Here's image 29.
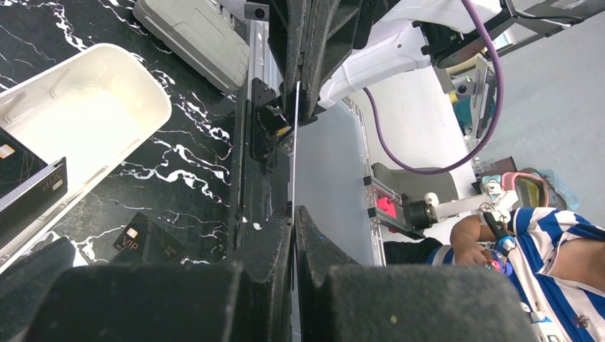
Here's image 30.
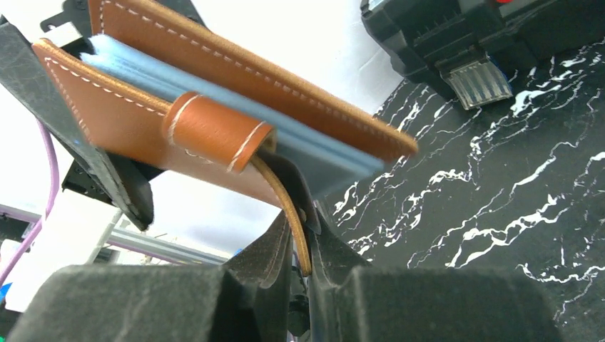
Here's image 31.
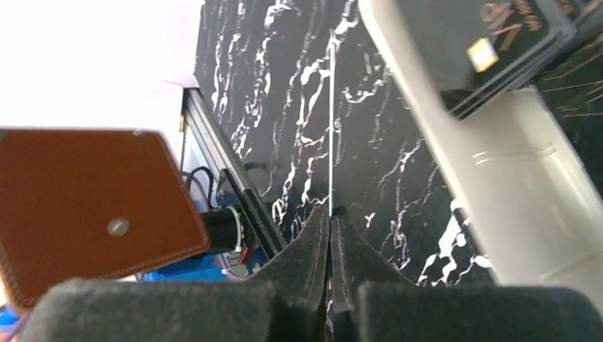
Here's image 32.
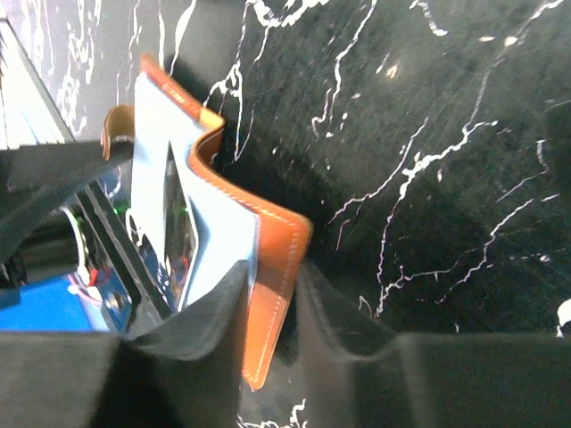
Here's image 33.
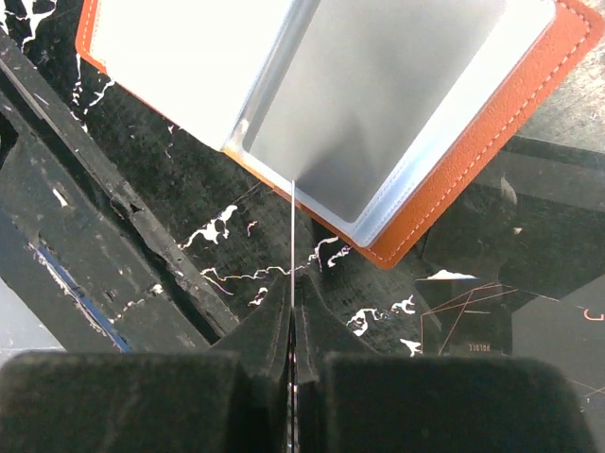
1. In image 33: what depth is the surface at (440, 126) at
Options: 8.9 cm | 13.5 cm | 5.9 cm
13.5 cm
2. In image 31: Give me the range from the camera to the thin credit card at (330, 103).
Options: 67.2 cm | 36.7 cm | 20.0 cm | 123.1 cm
36.7 cm
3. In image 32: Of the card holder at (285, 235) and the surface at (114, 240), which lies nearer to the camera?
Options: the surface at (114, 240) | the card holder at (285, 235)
the card holder at (285, 235)
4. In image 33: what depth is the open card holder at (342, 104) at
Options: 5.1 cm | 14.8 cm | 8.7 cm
14.8 cm
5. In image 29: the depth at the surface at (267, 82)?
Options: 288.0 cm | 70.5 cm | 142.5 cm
70.5 cm
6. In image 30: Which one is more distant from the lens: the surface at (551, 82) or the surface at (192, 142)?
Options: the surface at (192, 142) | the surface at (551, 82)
the surface at (551, 82)
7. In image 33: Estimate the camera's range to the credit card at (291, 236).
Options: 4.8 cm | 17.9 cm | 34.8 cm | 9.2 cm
17.9 cm
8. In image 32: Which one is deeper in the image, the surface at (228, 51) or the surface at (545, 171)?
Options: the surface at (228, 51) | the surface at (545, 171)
the surface at (228, 51)
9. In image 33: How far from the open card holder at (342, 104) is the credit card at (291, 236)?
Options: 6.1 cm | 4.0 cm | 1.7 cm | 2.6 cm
6.1 cm
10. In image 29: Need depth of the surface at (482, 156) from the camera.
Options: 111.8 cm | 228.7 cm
228.7 cm
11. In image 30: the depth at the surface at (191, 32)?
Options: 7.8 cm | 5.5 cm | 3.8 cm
7.8 cm
